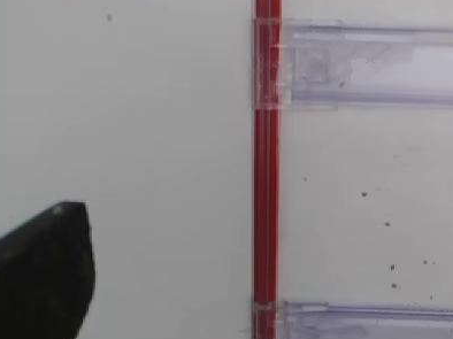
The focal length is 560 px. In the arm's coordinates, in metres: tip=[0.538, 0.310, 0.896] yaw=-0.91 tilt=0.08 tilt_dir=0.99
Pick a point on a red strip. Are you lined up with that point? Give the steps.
Red strip: at (268, 124)
Where the gripper would land: (308, 87)
Error right in the image ≈ -0.017 m
Error up in the image ≈ -0.017 m
Image right, in the arm's axes = (cos(yaw), sin(yaw)) = (cos(-0.91), sin(-0.91)) = (0.614, -0.790)
Image up, in the arm's axes = (-sin(yaw), cos(yaw)) = (0.790, 0.614)
Move = error right · image right + error up · image up = -0.017 · (0.614, -0.790) + (-0.017) · (0.790, 0.614) = (-0.024, 0.003) m
Goal = tip + move = (0.538, 0.310) + (-0.024, 0.003) = (0.514, 0.313) m
Length of the move = √((-0.024)² + 0.003²) = 0.024 m
Lined up (within 0.02 m)? 0.024 ≥ 0.02, so no
